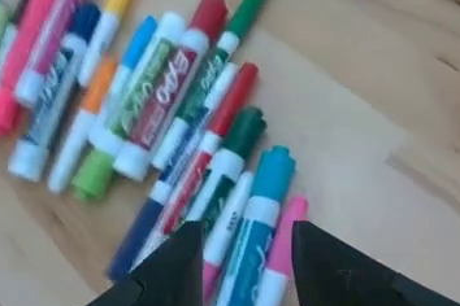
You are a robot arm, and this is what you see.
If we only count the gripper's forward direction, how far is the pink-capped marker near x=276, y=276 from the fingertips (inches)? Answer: 2.8 in
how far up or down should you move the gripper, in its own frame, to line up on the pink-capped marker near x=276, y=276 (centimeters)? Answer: down 6.4 cm
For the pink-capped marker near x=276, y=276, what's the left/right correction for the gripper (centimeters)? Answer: right 2.1 cm
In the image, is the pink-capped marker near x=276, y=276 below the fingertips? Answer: yes
